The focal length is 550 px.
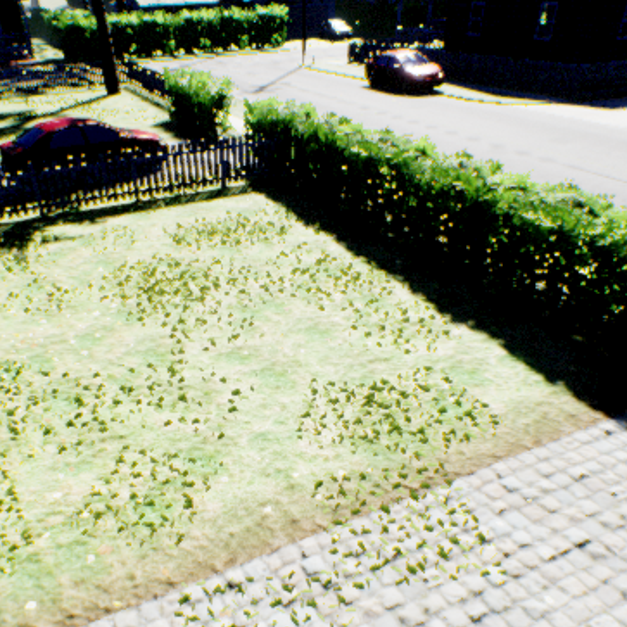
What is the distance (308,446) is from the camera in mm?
6667

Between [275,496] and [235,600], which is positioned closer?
[235,600]

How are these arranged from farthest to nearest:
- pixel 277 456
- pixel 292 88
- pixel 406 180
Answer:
pixel 292 88
pixel 406 180
pixel 277 456

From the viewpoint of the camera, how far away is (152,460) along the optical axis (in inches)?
248

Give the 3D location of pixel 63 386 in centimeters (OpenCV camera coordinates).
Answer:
(-365, 107, 764)

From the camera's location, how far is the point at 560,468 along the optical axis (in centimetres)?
647

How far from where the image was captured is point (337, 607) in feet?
15.6

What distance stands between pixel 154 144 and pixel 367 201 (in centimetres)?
751

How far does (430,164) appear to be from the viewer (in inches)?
449

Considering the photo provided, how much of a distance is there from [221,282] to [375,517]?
20.4 feet

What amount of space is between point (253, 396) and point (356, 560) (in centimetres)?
293

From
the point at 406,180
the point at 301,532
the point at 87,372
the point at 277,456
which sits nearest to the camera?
the point at 301,532

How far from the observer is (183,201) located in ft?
49.8

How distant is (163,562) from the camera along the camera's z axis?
16.7 ft

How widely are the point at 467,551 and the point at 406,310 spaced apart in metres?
4.98

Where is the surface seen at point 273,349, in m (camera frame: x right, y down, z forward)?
(-0.65, 0.61, 8.62)

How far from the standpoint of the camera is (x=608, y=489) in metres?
6.21

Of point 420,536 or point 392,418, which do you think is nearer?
point 420,536

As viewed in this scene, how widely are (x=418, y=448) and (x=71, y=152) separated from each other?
13.8 meters

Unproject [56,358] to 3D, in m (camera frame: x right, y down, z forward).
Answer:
(-3.99, 0.71, 8.16)

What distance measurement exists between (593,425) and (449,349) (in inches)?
89.0

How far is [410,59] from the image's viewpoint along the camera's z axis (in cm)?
3056

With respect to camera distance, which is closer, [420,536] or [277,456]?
[420,536]
